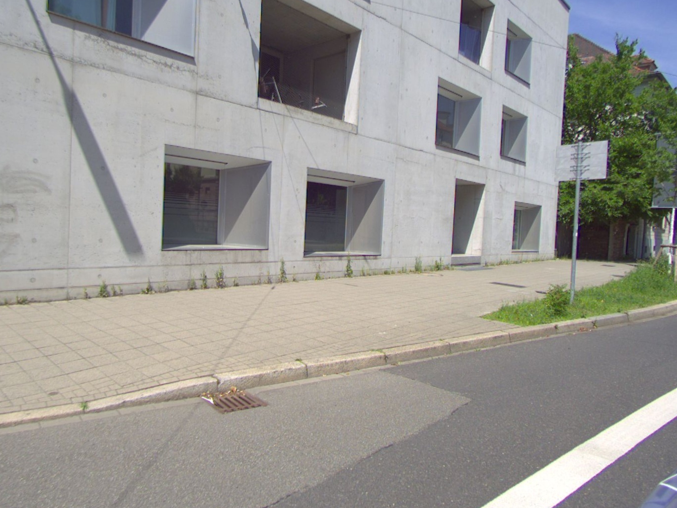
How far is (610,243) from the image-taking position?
29.4 m

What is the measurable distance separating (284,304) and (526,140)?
1740 centimetres

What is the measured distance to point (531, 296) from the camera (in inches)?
418

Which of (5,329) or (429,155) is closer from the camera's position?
(5,329)

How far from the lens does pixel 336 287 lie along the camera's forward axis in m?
11.1

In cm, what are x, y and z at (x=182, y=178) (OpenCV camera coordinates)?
(-440, -205, 1343)

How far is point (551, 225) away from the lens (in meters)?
25.4

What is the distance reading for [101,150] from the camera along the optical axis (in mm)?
7938

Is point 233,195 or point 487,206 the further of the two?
point 487,206

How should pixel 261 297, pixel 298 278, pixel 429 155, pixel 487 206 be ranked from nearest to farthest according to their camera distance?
pixel 261 297
pixel 298 278
pixel 429 155
pixel 487 206

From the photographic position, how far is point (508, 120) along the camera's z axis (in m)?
22.1

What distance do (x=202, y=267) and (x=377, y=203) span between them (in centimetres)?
627

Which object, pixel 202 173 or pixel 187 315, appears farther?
pixel 202 173

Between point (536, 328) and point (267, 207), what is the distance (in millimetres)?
5876

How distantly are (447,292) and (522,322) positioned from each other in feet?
9.66

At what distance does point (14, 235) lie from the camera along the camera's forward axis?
7.00 metres

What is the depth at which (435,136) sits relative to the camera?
16440mm

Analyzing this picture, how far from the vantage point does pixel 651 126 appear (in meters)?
28.9

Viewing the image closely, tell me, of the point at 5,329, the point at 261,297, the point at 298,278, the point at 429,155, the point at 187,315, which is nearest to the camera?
the point at 5,329

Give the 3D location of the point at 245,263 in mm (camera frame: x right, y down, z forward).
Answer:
(-2034, 200, 10626)

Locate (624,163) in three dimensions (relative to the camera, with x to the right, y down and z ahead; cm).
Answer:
(1450, -451, 2715)

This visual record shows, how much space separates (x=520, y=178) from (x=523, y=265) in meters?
3.93

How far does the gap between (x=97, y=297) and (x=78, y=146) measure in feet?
8.02
